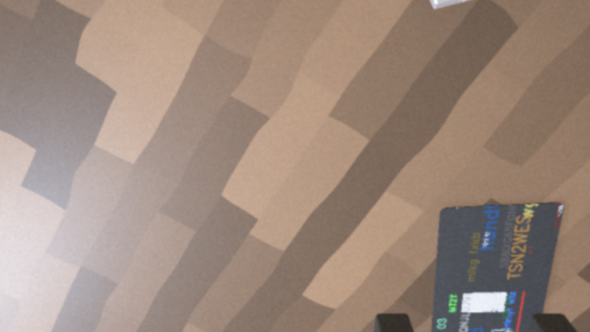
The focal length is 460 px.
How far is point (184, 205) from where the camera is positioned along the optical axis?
8.60 inches

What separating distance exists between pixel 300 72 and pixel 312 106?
15 millimetres

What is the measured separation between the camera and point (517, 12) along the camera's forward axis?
182 millimetres

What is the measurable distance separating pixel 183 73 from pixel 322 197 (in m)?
0.083

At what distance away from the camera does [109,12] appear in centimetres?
18.2

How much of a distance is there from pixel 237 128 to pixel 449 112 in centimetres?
9.0

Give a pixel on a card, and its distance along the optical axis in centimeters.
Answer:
(491, 273), 23.1 centimeters

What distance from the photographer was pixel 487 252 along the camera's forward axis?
22.6cm

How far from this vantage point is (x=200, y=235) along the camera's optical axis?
225 mm

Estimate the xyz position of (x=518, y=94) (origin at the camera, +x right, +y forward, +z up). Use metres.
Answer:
(0.091, 0.195, 0.029)

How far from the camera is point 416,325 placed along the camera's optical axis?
247 millimetres

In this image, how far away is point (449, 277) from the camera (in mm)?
233

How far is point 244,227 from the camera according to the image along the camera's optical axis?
0.732 feet

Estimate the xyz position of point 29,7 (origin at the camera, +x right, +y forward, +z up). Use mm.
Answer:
(-107, 181, 64)

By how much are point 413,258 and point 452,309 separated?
3.8 centimetres
